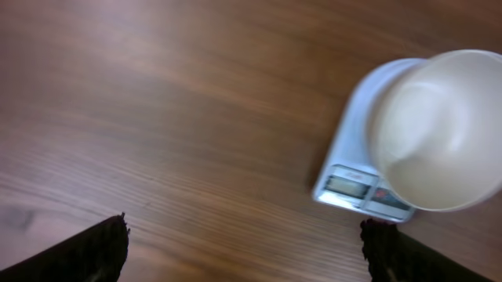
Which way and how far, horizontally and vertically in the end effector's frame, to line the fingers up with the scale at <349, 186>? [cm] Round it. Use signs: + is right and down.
[14, 14]
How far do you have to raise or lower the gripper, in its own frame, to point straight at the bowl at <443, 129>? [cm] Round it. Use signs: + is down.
6
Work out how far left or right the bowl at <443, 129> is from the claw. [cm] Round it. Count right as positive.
25
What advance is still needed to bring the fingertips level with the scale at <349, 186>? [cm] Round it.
22
